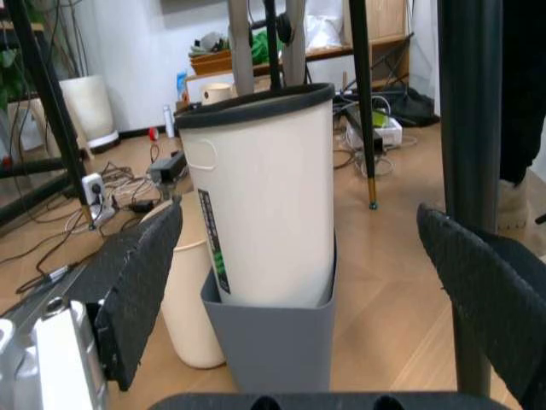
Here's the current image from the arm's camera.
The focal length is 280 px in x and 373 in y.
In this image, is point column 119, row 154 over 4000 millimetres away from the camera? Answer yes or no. No.
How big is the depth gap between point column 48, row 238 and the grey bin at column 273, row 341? ~848 millimetres.
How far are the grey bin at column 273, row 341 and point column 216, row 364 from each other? ~267 millimetres.
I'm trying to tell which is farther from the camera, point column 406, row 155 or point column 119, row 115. Point column 119, row 115.
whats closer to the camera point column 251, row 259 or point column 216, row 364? Point column 251, row 259.
